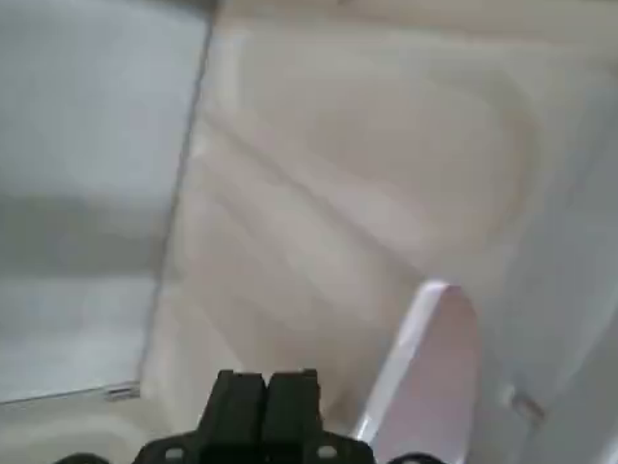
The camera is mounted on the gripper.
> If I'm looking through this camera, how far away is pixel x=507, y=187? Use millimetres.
125mm
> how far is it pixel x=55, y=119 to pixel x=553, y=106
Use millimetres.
186mm
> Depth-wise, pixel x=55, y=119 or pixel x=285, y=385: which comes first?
pixel x=285, y=385
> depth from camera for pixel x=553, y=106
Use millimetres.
115mm
